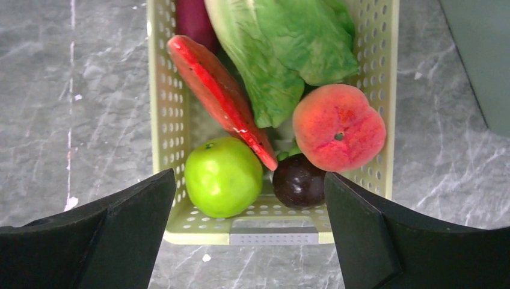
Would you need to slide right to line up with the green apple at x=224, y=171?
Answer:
No
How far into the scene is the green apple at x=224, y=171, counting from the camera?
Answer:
23.4 centimetres
